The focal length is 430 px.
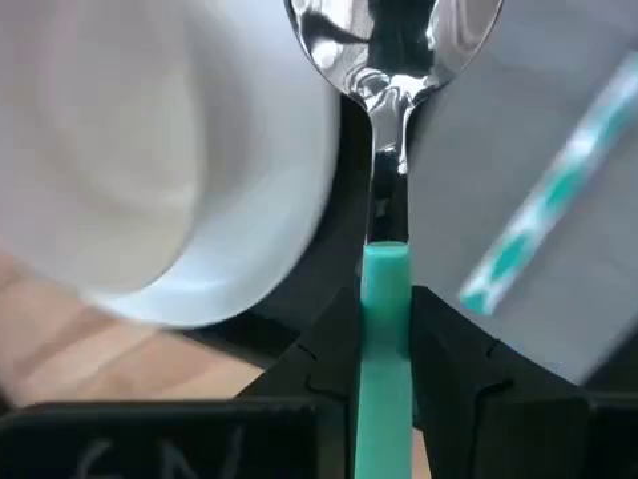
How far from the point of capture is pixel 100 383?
38.9cm

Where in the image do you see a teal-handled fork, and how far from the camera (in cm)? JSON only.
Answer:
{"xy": [564, 180], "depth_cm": 17.7}

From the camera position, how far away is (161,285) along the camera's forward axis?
0.286 meters

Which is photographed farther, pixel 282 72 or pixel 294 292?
pixel 294 292

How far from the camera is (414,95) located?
4.00 inches

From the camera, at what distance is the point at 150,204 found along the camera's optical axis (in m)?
0.254

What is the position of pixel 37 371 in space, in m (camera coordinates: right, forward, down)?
(-0.261, 0.422, 0.123)

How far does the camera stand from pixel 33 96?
0.247 meters

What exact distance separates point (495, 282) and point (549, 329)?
0.036 meters

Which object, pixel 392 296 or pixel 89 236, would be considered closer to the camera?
pixel 392 296

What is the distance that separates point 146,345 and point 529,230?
0.284 meters

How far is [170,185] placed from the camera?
256 millimetres

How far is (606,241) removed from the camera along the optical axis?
18.0 centimetres

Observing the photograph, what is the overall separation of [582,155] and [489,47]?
5.8 cm

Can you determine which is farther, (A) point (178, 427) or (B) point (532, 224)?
(B) point (532, 224)

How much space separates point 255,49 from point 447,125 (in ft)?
0.313

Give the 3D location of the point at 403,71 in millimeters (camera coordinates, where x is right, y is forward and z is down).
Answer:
(20, 101, -40)

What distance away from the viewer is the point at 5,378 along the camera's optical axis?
451 mm
